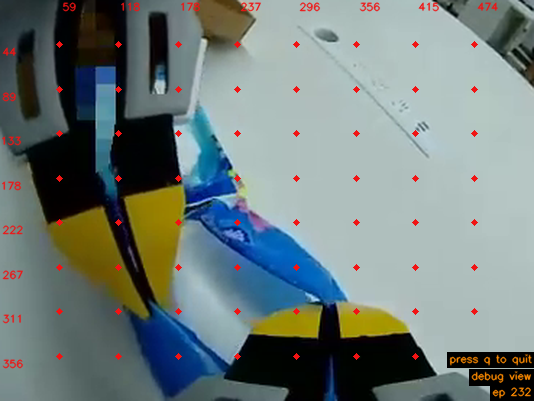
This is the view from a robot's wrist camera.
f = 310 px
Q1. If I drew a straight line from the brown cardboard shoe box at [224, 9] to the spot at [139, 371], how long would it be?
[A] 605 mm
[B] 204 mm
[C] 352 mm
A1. [C] 352 mm

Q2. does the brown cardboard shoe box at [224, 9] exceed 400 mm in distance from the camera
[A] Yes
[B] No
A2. [B] No

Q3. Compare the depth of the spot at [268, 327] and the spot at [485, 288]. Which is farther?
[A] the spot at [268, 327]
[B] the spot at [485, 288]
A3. [B] the spot at [485, 288]

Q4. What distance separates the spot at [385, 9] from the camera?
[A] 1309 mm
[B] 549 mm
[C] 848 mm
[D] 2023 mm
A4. [B] 549 mm

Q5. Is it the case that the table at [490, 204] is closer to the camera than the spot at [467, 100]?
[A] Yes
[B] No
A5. [A] Yes

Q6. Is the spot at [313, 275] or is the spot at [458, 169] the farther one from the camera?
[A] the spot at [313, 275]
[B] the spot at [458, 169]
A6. [B] the spot at [458, 169]

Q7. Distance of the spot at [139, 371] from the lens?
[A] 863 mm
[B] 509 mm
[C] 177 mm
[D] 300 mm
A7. [C] 177 mm

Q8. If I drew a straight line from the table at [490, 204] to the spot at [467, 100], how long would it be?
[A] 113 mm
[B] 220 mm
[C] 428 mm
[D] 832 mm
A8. [B] 220 mm

